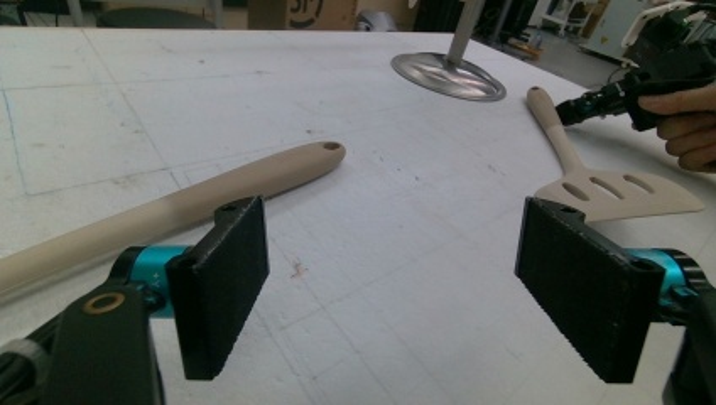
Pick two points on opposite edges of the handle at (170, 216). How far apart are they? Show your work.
Actual size ≈ 1.5 cm
Edge pixels: (164, 198), (175, 229)
Size in pixels = √((175 − 164)² + (229 − 198)²) = 33 px
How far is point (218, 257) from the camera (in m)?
0.075
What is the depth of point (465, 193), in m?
0.259
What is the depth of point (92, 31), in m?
0.361
